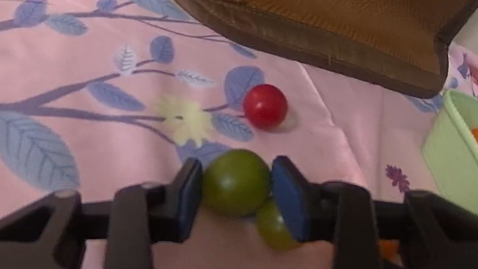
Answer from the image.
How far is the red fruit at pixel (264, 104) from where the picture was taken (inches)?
8.3

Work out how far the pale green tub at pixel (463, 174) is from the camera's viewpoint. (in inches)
10.3

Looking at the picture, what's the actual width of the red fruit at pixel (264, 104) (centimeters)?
2.5

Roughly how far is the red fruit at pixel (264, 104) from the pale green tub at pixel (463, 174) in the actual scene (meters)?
0.179

